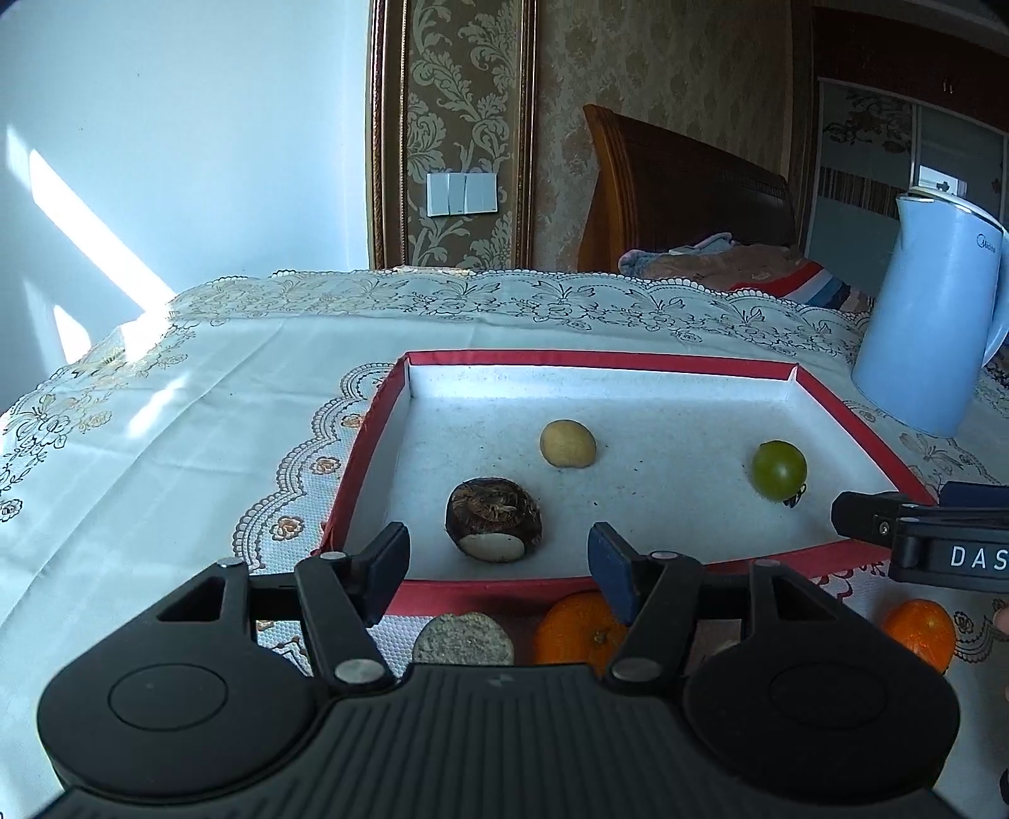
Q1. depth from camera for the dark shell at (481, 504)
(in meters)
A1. 0.20 m

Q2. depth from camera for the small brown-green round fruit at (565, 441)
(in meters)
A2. 0.25 m

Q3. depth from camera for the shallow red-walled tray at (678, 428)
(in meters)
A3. 0.30 m

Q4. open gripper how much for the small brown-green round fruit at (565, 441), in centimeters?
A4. 3 cm

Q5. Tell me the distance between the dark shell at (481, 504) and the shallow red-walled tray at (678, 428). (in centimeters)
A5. 17 cm

